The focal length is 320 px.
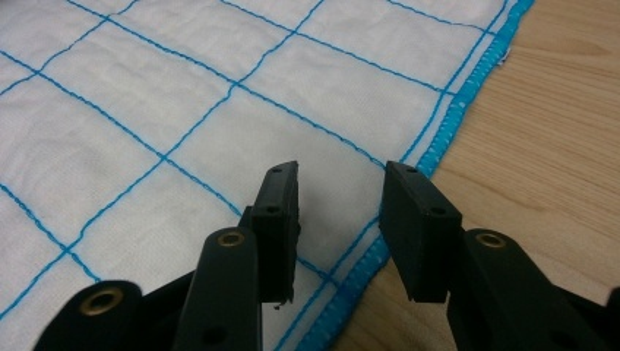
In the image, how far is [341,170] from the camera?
12.4 centimetres

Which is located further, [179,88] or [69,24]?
[69,24]

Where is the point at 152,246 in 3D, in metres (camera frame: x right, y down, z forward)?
(-0.056, 0.025, 0.113)

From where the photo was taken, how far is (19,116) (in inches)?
5.86

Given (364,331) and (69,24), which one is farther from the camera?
(69,24)

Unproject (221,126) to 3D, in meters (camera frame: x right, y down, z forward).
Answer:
(-0.038, -0.021, 0.138)

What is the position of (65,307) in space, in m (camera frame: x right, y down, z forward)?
(-0.041, 0.022, 0.053)

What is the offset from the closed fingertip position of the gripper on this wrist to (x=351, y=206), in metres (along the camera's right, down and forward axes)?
(0.007, 0.005, 0.004)

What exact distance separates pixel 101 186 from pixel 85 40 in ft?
0.33

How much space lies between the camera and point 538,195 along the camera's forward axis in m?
0.11

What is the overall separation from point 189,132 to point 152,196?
1.26 inches

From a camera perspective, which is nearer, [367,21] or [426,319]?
[426,319]

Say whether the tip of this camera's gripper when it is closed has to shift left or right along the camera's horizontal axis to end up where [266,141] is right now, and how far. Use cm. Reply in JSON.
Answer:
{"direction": "left", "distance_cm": 2.7}

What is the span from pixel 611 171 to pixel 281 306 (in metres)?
0.13

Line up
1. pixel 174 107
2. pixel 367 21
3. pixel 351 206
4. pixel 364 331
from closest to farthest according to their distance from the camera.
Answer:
pixel 364 331 < pixel 351 206 < pixel 174 107 < pixel 367 21

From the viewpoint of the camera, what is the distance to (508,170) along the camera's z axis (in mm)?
120

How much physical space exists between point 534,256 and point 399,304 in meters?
0.05

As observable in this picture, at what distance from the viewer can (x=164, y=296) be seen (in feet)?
0.21

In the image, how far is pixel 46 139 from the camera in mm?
141

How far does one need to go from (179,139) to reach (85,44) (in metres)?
0.10

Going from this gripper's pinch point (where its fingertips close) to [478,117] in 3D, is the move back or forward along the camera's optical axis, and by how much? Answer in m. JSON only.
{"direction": "forward", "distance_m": 0.020}

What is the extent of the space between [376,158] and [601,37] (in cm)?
13.1

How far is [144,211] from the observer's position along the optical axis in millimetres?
120

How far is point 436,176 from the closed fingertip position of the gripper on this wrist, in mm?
41

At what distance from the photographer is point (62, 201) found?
124mm

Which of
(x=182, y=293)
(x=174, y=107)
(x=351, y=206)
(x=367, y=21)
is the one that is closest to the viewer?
(x=182, y=293)

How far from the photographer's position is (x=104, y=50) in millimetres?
170
